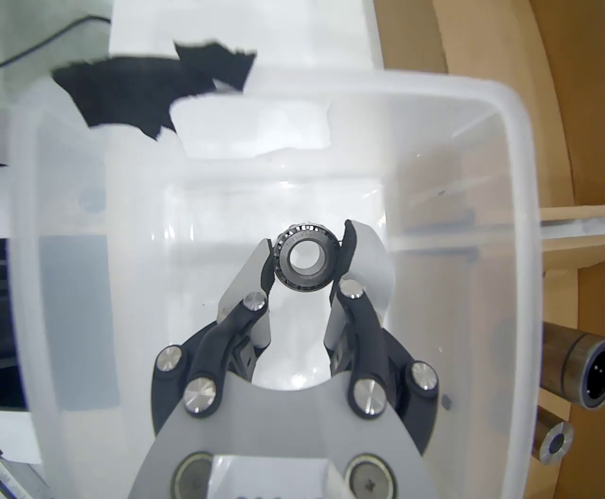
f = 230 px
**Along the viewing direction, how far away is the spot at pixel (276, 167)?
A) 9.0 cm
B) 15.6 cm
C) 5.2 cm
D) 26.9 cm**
B

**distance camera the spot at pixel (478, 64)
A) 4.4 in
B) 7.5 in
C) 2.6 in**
B

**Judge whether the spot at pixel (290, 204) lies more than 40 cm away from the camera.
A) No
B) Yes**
A

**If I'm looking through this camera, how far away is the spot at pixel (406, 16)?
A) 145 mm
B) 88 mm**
A

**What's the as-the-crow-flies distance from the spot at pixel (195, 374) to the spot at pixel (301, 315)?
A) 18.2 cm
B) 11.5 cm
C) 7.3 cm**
B

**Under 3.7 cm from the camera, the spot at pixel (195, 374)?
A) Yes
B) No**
B

